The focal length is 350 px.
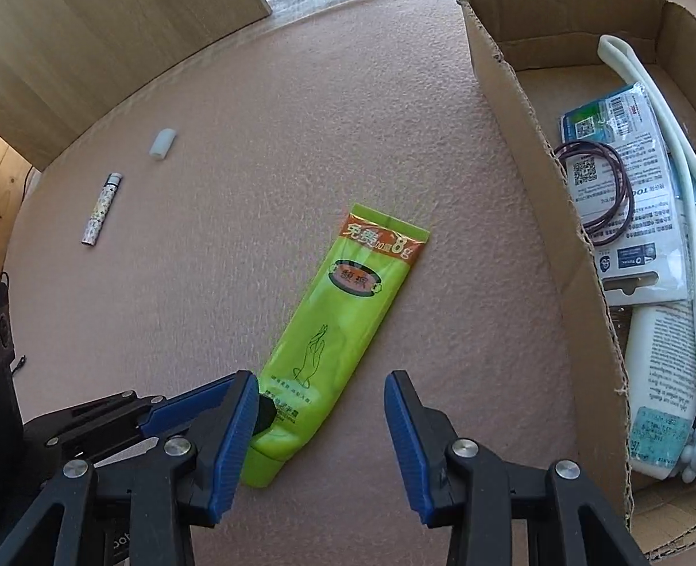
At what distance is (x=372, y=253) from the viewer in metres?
0.17

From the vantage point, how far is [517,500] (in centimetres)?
6.4

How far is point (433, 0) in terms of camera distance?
234mm

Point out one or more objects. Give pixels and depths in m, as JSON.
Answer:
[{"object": "cardboard box", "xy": [537, 166], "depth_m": 0.124}]

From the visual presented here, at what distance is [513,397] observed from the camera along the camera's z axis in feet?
0.46

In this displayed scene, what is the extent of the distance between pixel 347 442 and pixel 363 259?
0.295ft

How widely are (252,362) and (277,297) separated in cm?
4.0

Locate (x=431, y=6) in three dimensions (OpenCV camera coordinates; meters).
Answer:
(0.077, -0.238, 0.231)

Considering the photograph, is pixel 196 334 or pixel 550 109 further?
pixel 196 334

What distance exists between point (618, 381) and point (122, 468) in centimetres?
13.2

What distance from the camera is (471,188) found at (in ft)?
0.58

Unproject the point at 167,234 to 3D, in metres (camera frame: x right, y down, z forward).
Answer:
(-0.140, -0.038, 0.250)

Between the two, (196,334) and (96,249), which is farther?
(96,249)

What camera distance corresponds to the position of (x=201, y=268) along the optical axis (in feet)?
0.74

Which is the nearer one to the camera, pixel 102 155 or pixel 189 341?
pixel 189 341

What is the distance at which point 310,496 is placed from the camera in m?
0.16

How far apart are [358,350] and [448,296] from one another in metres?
0.05

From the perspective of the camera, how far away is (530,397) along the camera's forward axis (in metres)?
0.14
